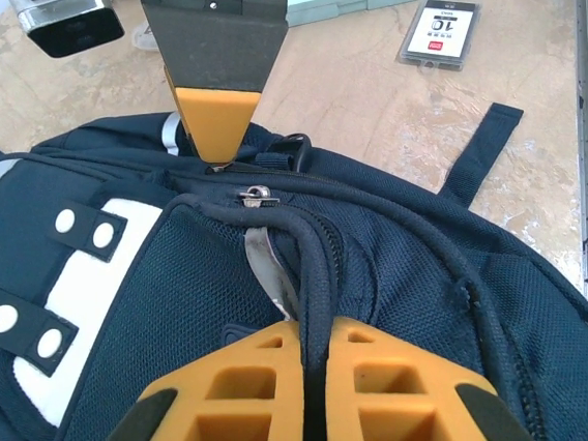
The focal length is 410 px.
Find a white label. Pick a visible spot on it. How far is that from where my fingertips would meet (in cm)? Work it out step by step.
Where the fingertips would meet: at (317, 342), depth ≈ 9.3 cm
White label: at (440, 34), depth ≈ 37.2 cm
Ahead = object depth − fingertip depth = 37.2 − 9.3 = 27.9 cm
Right of the fingertips ≈ 11.9 cm
Down from the fingertips ≈ -18.0 cm
Total distance = √(ahead² + right² + down²) = √(27.9² + 11.9² + (-18.0)²) = 35.3 cm
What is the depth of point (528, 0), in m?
0.391
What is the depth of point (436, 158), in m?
0.306
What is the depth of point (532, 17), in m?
0.376
